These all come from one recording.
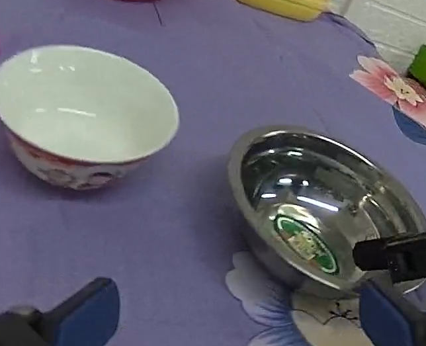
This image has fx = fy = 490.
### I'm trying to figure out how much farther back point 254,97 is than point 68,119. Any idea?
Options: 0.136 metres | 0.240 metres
0.136 metres

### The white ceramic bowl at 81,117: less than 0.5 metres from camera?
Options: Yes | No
Yes

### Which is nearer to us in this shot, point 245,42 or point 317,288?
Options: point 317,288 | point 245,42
point 317,288

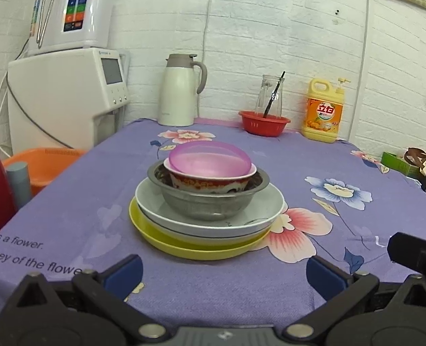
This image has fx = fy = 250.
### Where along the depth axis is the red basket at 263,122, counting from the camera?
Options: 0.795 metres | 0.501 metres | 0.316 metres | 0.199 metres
0.795 metres

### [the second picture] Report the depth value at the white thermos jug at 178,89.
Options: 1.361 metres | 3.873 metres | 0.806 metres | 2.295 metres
0.806 metres

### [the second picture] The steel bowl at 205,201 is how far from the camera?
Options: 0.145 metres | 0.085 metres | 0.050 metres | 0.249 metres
0.249 metres

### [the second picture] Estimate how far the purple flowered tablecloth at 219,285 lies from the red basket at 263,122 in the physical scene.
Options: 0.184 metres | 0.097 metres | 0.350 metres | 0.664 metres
0.664 metres

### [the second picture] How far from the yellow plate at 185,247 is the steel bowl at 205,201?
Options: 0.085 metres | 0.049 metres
0.049 metres

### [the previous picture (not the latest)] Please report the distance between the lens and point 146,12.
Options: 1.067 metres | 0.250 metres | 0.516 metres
0.516 metres

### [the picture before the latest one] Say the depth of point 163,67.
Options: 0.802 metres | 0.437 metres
0.437 metres

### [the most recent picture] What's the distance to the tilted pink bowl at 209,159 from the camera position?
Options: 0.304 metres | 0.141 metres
0.304 metres

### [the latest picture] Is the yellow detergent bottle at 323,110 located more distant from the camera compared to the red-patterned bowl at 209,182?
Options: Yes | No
Yes

